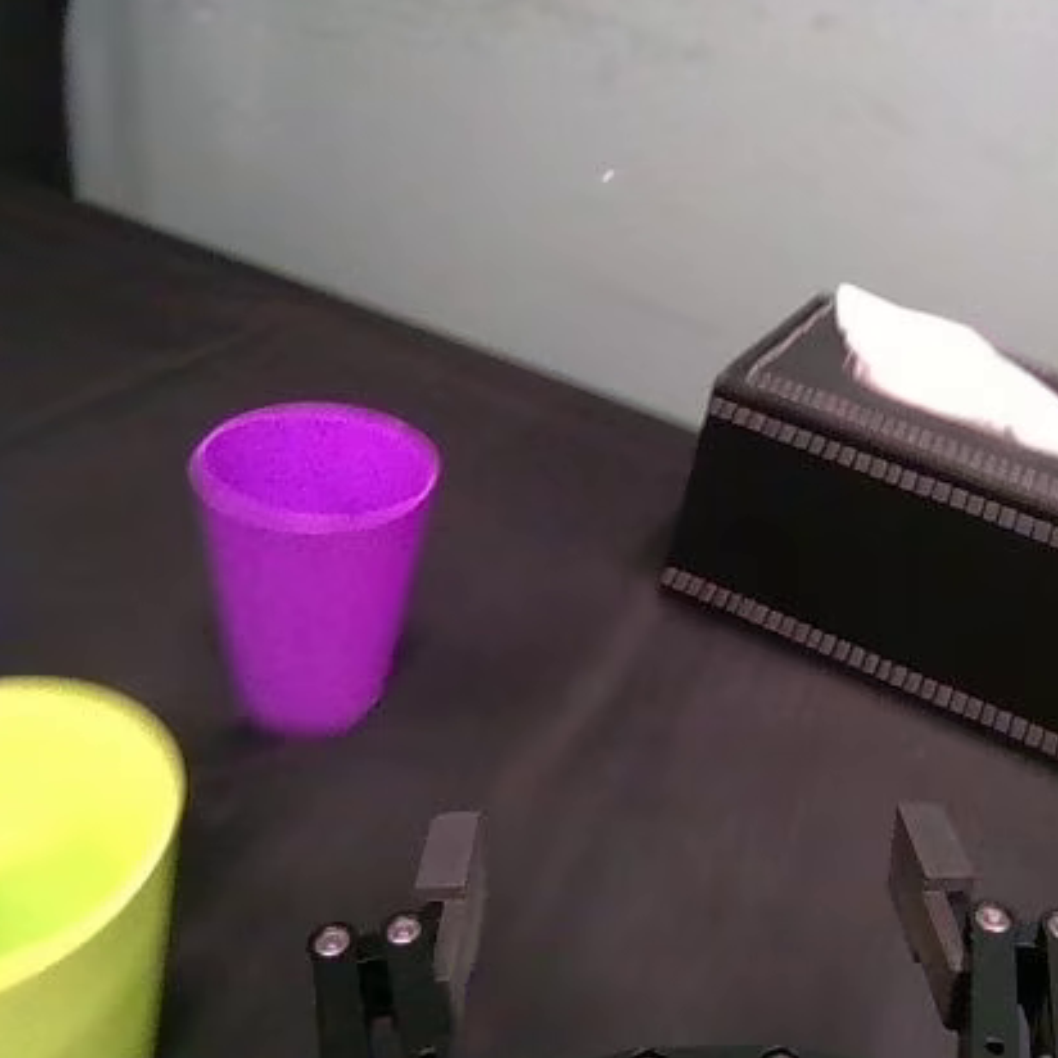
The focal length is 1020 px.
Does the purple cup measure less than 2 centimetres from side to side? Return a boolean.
False
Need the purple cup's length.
Roughly 9.8 centimetres
